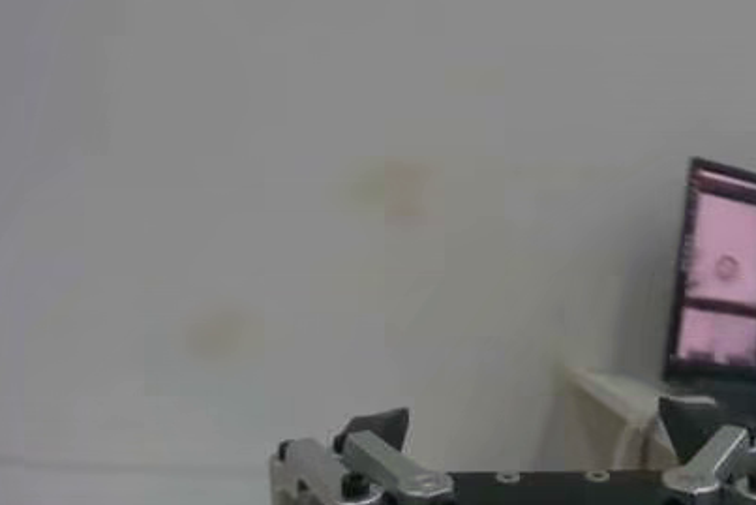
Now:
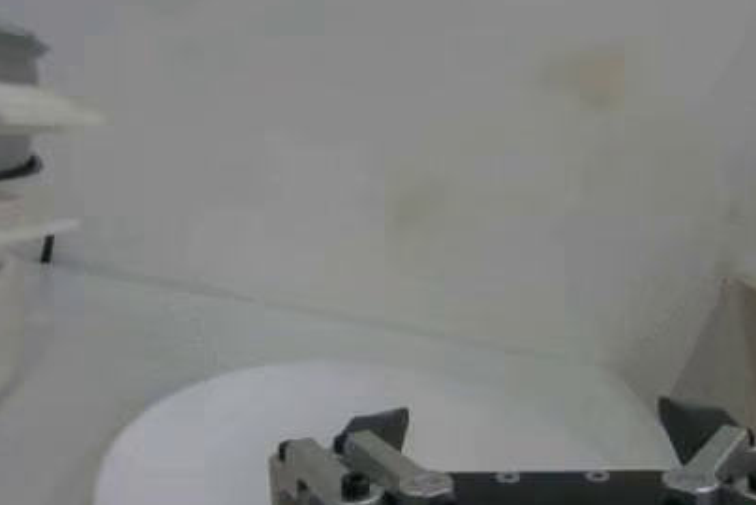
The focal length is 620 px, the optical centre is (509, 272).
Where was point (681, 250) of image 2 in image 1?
[510, 354]
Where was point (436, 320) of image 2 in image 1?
[249, 457]
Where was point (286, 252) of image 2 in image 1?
[63, 402]
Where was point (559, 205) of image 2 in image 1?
[377, 321]
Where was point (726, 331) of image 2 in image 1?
[567, 431]
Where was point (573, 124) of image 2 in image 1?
[383, 239]
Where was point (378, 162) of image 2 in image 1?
[169, 294]
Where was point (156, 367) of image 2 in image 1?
out of view
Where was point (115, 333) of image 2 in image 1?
out of view
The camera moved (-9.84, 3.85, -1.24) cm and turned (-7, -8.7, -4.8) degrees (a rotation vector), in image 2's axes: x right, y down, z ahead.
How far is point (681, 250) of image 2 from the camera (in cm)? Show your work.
In image 1: (510, 354)
Lens distortion: small
Without the rotation = (510, 354) rotated by (7, 8.7, 4.8) degrees = (601, 282)
Disparity in x = 601 - 681 = -80 px
Pixels from centre = 601 - 509 = 92 px
Depth = (focal length · move right - pixels from centre · move ahead) / disparity = (620 · (-9.84) - 92 · (-1.24)) / (-80) = (-6100.8 - (-114.08)) / (-80) = -5986.72 / (-80) = 74.8 cm
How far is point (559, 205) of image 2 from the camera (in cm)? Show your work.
In image 1: (377, 321)
Lens distortion: small
Without the rotation = (377, 321) rotated by (7, 8.7, 4.8) degrees = (473, 238)
Disparity in x = 473 - 559 = -86 px
Pixels from centre = 473 - 509 = -36 px
Depth = (focal length · move right - pixels from centre · move ahead) / disparity = (620 · (-9.84) - (-36) · (-1.24)) / (-86) = (-6100.8 - 44.64) / (-86) = -6145.44 / (-86) = 71.5 cm
